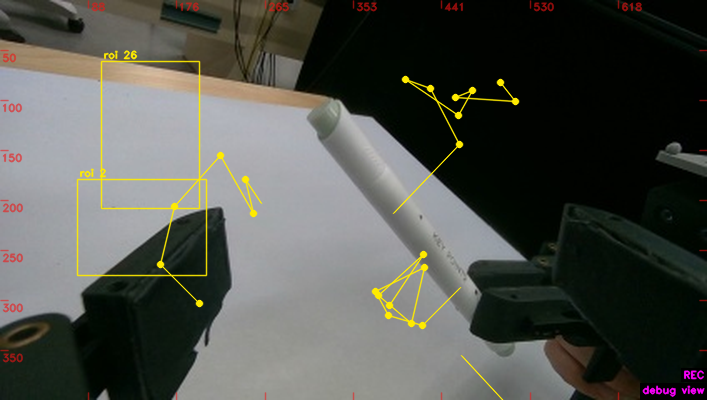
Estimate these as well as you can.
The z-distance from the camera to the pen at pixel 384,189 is 12 cm.
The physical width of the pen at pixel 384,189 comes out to 1 cm.
